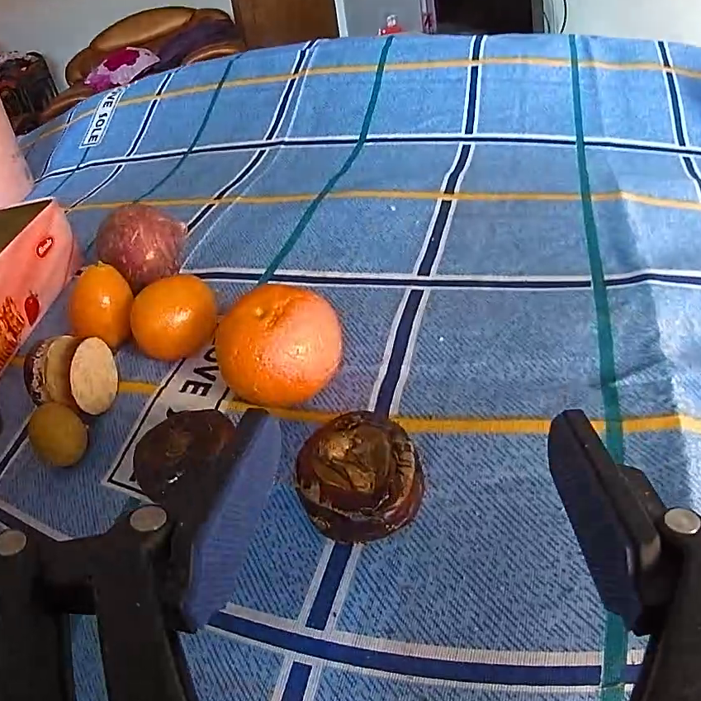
Would a 0.1 m slot accommodate the larger orange at <279, 341> widthwise? True or false? True.
Which sits closer to the camera, the dark brown round fruit at <357, 471> or the small orange at <173, 314>, in this frame? Reply in plain English. Pretty sure it's the dark brown round fruit.
